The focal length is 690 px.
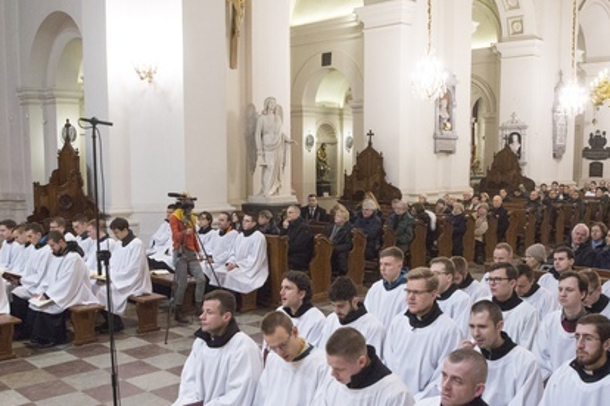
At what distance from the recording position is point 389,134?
16937mm

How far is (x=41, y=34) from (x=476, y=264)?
414 inches

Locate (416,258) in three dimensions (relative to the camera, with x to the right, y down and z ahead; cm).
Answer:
(200, 100, 1234)

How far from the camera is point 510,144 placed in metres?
21.5

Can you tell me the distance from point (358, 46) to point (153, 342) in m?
16.1

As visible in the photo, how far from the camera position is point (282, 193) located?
12.8m

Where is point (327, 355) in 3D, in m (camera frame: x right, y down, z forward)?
(0.11, 0.74, 3.29)

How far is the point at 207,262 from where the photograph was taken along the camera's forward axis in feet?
32.2

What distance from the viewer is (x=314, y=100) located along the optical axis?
24715mm

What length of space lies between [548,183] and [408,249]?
1176cm

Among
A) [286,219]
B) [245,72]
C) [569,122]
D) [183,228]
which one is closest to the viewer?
[183,228]

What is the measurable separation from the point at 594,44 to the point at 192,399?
87.1 ft

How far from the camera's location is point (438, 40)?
17.7m

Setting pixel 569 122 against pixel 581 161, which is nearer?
pixel 569 122

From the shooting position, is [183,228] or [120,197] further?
[120,197]

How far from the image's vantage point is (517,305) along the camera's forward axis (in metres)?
5.28

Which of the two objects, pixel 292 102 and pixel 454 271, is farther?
pixel 292 102

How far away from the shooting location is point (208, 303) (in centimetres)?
420

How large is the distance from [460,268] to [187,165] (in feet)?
21.2

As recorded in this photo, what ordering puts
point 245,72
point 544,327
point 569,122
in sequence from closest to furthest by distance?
point 544,327 < point 245,72 < point 569,122

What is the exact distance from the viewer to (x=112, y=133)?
12.1 meters

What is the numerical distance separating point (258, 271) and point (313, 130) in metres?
15.3

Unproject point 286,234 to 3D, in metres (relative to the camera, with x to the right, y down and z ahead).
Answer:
(-0.28, 0.49, 10.64)
